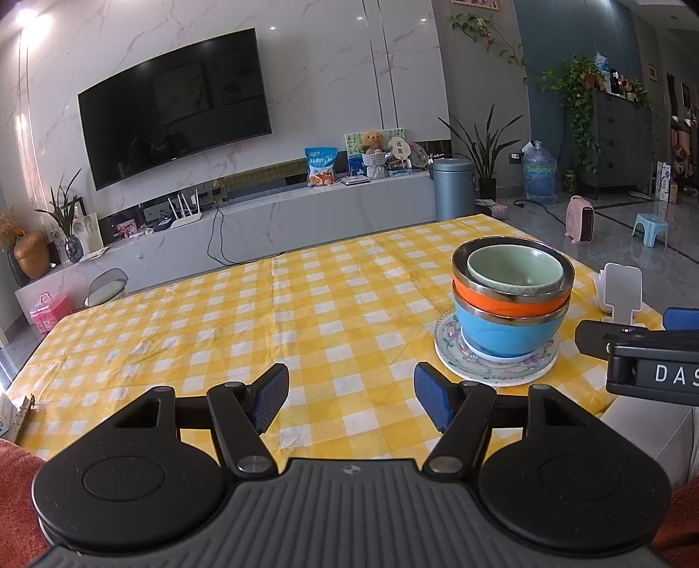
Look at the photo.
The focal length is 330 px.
The distance from the camera to the spot at x=440, y=201 is 178.1 cm.
The 3D distance between the table seen at x=218, y=323 and the spot at x=435, y=384 comes to 44.0 cm.
The distance from the spot at x=466, y=43 to the spot at x=440, y=201 is 126.1 cm.
Measured from the camera, the spot at x=237, y=207 is 174.2 cm away.
The camera sees the table seen at x=218, y=323 at a depth of 48.1 cm.
Straight-line distance, the spot at x=237, y=207 to the spot at x=479, y=341: 172.1 cm.
The distance from the spot at x=337, y=378 to the spot at x=419, y=30 is 225.1 cm.
The photo places the spot at x=435, y=384 at a depth of 11.0 cm.
